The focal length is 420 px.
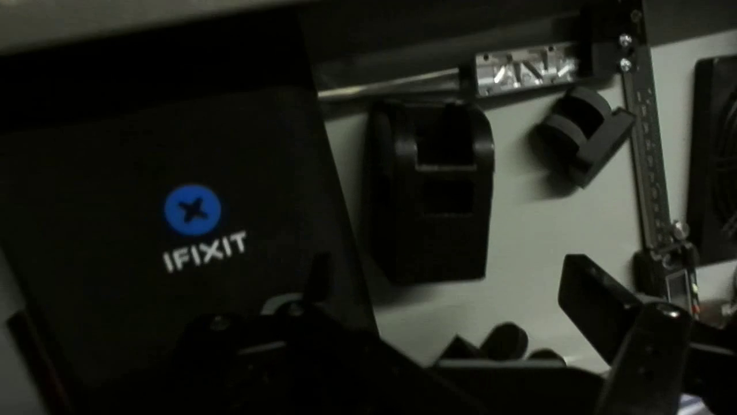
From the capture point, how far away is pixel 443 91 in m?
0.213

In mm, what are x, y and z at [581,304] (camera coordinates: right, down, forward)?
(73, 33, 146)

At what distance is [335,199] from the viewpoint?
0.651 feet

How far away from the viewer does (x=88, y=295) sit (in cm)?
17.0

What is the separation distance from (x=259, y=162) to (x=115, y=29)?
72mm

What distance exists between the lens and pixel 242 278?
185mm

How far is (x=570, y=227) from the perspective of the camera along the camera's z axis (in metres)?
0.244

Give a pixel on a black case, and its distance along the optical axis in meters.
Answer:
(184,155), 0.169 meters

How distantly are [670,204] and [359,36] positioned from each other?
20.8 centimetres

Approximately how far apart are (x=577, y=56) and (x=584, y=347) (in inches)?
6.85

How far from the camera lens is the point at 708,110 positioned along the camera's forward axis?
0.238 m

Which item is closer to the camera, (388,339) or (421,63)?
(421,63)

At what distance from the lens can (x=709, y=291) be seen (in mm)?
275

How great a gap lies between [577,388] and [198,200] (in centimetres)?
14.9

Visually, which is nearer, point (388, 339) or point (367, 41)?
point (367, 41)

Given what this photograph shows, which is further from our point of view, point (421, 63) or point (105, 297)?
point (421, 63)

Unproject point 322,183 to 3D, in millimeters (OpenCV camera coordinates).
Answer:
(-22, -12, 194)

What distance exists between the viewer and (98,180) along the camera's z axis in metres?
0.163
